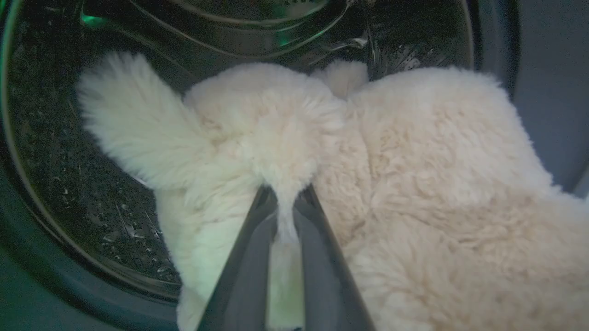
Question: In this image, which is closer: the surface at (128, 297) or the surface at (169, 294)? Format: JSON
Answer: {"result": "surface at (128, 297)"}

Question: Depth reading at the surface at (164, 305), in centimetres? Format: JSON
Answer: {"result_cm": 16.8}

Question: Tell me the distance from the viewpoint to the surface at (83, 316). Answer in centimetres. Format: JSON
Answer: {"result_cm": 12.0}

Question: how far is it the surface at (46, 319) to the surface at (128, 297)
Answer in centimetres. Format: JSON
Answer: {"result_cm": 5.6}

Question: If I'm looking through this camera, how far away is the surface at (46, 319), in centimetres? Format: JSON
Answer: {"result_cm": 10.2}

Question: how far is it the surface at (83, 316) to the surface at (169, 294)
Answer in centimetres. Format: JSON
Answer: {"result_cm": 6.4}

